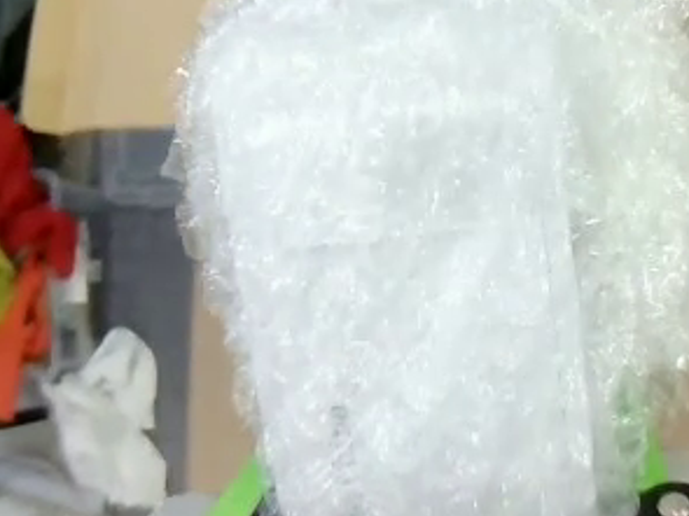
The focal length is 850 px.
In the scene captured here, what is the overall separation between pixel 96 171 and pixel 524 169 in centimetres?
155.9

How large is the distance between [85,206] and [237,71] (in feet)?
4.996

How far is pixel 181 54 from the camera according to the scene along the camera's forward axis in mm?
372

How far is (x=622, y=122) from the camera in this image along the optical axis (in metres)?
0.100

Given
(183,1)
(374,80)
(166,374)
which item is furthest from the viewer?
(166,374)

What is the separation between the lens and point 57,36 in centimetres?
46.3

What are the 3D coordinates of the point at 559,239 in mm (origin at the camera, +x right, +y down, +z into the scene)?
(25, -2, 98)

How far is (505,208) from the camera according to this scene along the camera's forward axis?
9.8cm

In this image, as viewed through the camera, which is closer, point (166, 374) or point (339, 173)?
point (339, 173)

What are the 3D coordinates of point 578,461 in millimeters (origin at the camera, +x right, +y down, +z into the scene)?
(30, 27, 105)

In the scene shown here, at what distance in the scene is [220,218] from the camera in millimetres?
112

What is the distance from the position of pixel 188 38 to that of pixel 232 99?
11.08 inches

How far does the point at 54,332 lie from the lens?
1529mm

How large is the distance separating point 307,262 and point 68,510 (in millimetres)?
1713

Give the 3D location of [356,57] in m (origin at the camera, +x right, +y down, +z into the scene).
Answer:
(0.001, -0.024, 0.098)

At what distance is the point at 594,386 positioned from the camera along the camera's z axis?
105 mm

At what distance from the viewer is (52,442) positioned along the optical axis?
167.8cm

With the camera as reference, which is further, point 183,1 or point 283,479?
point 183,1

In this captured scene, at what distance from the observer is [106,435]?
1.558m

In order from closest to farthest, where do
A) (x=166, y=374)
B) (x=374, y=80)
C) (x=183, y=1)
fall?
1. (x=374, y=80)
2. (x=183, y=1)
3. (x=166, y=374)

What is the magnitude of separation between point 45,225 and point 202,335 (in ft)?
3.549

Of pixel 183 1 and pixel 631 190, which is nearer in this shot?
pixel 631 190

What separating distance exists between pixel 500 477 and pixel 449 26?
0.188 feet
